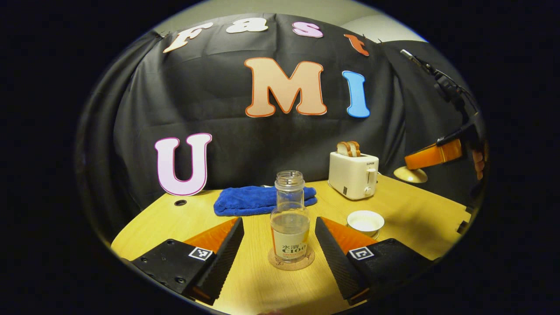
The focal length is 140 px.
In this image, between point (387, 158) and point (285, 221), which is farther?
point (387, 158)

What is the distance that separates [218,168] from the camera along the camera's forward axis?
54.0 cm

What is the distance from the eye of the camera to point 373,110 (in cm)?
55.8

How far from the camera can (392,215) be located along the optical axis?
0.904 ft

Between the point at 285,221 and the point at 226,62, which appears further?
the point at 226,62

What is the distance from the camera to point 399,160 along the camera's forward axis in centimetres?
53.9

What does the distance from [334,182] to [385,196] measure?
226 millimetres

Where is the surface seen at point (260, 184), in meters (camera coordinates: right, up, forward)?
(-0.085, -0.124, 0.595)

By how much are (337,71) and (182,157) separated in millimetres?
830

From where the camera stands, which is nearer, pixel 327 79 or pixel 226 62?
pixel 226 62

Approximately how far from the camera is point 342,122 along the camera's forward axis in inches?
22.41

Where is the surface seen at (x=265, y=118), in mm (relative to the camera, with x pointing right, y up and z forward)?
(-57, 180, 517)

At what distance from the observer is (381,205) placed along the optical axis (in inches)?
13.56

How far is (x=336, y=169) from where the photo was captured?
0.498 metres

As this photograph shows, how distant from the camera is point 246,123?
1.672ft

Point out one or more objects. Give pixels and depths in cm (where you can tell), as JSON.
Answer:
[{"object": "round cork coaster", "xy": [292, 261], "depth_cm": 17.4}, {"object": "clear water bottle", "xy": [288, 214]}, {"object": "white teacup", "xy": [365, 222], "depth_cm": 23.4}, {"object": "white toaster", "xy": [353, 175], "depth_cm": 39.5}, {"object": "teacup lid", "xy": [410, 175]}, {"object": "wooden table", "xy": [420, 218]}]

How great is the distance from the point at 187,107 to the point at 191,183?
0.349m

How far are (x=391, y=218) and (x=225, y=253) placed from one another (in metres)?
0.415
